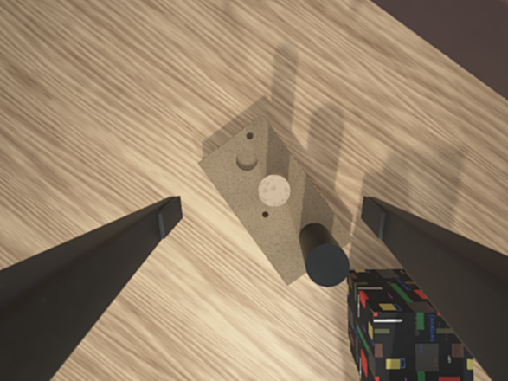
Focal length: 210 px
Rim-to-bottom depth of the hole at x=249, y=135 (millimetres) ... 4 mm
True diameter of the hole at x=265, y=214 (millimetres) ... 7 mm
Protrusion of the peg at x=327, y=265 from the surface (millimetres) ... 60 mm
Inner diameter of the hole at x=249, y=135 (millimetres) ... 7 mm
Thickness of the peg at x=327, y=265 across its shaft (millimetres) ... 32 mm
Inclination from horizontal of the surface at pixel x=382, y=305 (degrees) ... 90 deg
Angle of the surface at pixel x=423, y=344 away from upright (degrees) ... 90 deg
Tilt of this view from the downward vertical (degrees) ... 10 deg
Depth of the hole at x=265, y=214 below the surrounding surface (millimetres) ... 5 mm
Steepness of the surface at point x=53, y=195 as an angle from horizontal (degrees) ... 0 deg
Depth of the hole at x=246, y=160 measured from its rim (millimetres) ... 4 mm
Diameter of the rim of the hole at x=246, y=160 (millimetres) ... 22 mm
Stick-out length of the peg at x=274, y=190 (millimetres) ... 64 mm
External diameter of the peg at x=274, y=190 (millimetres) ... 23 mm
